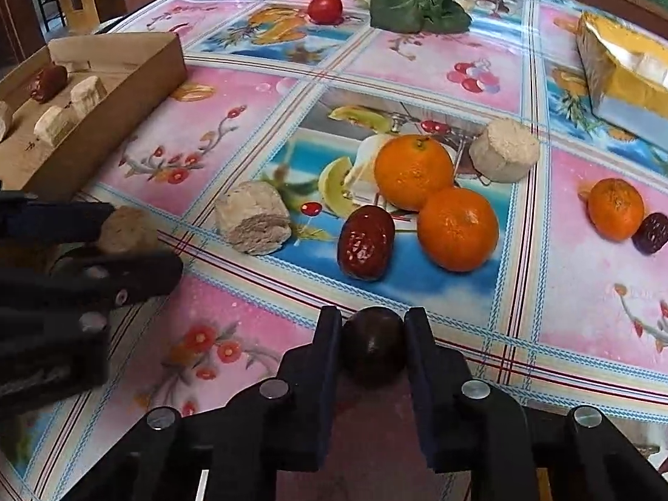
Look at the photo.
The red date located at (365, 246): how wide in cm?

2 cm

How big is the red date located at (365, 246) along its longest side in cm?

3 cm

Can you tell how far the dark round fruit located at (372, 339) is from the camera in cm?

11 cm

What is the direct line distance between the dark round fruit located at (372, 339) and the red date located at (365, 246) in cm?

4 cm

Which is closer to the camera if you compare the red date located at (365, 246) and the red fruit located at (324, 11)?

the red date

